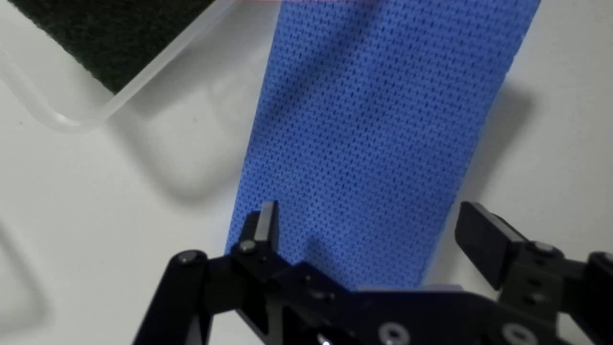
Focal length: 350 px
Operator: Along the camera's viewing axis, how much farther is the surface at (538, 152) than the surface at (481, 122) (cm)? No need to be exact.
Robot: 3cm
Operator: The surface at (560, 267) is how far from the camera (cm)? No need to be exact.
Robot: 11cm
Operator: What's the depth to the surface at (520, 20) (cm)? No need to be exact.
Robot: 15cm
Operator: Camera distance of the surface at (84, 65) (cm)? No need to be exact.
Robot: 20cm
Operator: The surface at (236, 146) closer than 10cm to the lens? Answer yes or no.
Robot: no
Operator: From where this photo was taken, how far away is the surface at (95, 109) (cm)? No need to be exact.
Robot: 23cm
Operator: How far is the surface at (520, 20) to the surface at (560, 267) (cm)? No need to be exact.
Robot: 10cm
